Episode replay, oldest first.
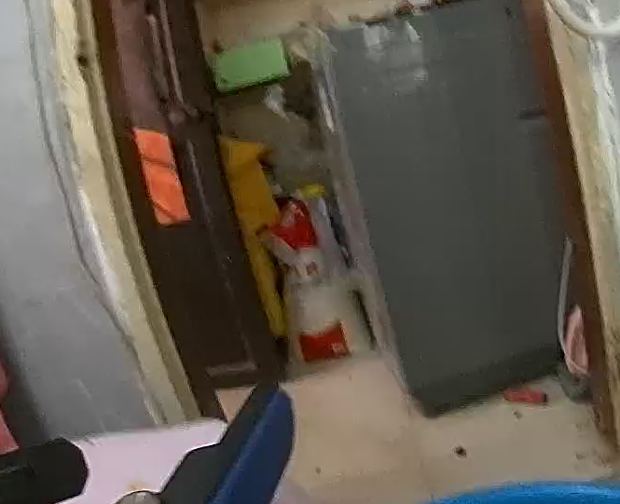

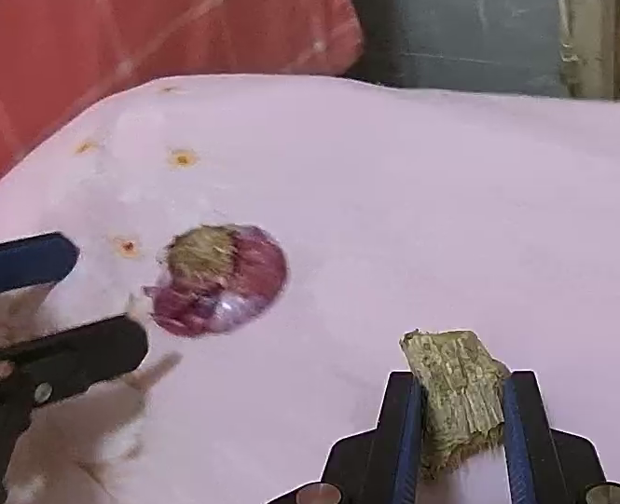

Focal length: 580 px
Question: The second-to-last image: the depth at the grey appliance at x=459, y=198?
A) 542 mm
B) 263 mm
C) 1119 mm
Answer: C

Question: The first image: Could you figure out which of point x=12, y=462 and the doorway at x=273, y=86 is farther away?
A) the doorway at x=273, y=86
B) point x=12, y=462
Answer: A

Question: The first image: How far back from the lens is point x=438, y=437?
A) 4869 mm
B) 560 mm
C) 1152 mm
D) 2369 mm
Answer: C

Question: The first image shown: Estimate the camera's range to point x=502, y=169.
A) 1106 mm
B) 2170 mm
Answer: A

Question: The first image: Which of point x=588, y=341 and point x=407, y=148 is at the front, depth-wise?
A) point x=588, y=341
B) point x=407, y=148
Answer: A

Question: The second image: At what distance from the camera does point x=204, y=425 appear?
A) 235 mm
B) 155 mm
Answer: B

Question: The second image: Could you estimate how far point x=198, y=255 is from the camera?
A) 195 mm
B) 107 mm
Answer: A

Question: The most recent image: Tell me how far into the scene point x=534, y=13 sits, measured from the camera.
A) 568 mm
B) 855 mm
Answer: A

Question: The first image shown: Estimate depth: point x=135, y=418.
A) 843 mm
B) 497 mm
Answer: A

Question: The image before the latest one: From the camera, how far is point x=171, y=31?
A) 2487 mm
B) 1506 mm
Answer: B

